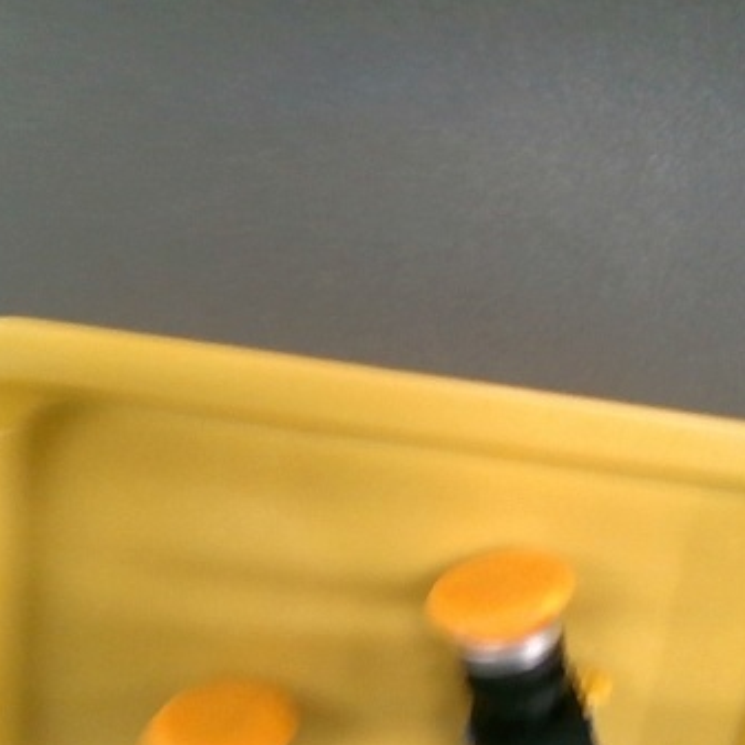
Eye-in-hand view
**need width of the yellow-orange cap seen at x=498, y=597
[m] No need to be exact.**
0.04 m

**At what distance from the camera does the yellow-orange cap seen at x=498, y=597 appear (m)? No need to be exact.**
0.23 m

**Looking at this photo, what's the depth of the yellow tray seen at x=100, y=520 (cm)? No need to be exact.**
23 cm

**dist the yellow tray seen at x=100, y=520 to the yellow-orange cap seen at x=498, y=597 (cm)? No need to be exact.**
11 cm

